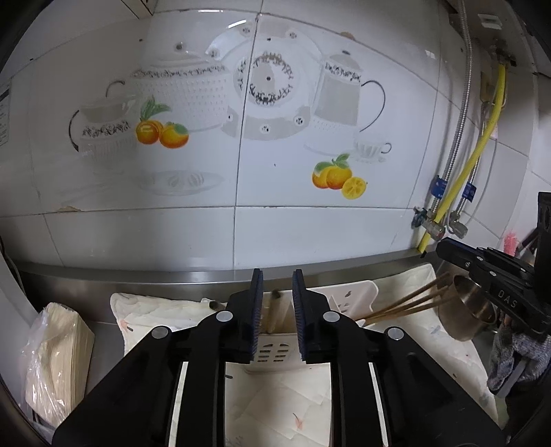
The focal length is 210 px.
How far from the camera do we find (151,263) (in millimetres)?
279

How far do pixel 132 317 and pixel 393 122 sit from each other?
0.514 meters

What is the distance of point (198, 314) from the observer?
0.923ft

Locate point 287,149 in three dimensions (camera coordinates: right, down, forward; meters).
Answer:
(0.013, -0.090, 0.252)

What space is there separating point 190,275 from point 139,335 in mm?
147

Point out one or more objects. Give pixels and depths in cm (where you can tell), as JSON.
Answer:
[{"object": "white slotted utensil holder", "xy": [275, 347], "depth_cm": 22.2}, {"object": "steel pot", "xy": [465, 316]}, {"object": "wooden stick", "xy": [275, 311], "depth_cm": 27.0}]

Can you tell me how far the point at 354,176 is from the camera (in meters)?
0.299

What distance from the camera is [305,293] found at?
99 millimetres

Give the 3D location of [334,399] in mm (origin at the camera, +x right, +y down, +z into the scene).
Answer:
(18, 57, 48)

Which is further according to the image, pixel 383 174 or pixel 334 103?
pixel 383 174

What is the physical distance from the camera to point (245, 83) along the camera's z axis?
0.195 m

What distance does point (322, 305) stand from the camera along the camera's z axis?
9.1cm

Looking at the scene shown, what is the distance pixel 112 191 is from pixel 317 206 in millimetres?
289

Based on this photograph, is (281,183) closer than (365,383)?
No

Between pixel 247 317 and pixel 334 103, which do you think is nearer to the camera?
pixel 247 317

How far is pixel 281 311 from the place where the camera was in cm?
27.2

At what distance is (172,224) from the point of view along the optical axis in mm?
259

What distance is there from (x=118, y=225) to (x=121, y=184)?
0.204ft
